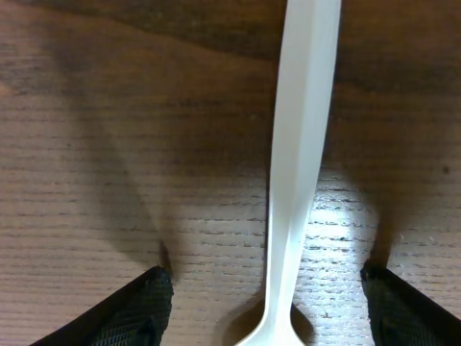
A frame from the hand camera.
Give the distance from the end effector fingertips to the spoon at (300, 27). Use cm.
About 7.2 cm straight-line.
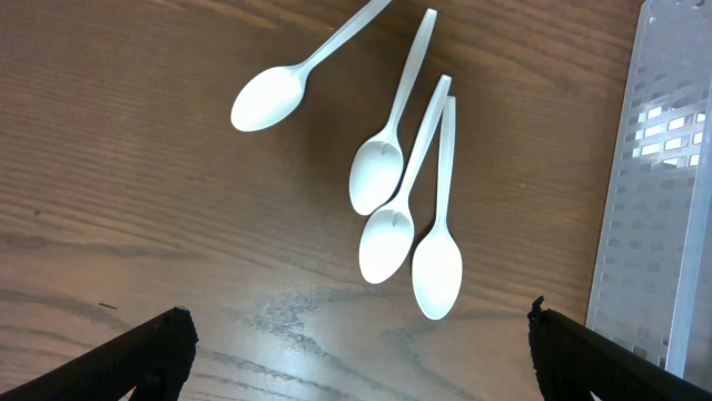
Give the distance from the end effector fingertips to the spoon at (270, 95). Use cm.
About 21.3 cm straight-line.
